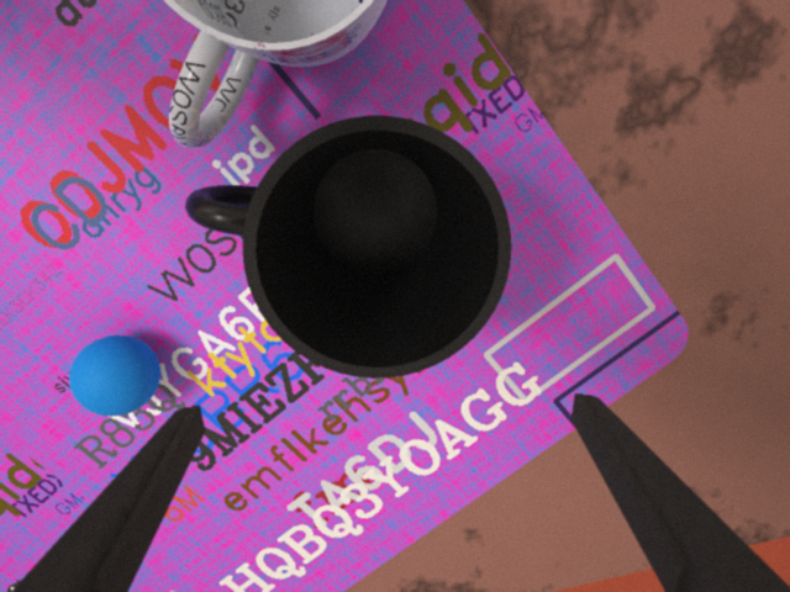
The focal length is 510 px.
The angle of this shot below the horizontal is 72°.
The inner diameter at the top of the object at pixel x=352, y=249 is 7.7 cm.
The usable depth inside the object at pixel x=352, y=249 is 9.3 cm.
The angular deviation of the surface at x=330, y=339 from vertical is 5°.
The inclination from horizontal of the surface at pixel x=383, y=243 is 0°.
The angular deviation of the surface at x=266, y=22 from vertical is 90°.
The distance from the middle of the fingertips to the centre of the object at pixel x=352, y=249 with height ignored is 1.1 cm.
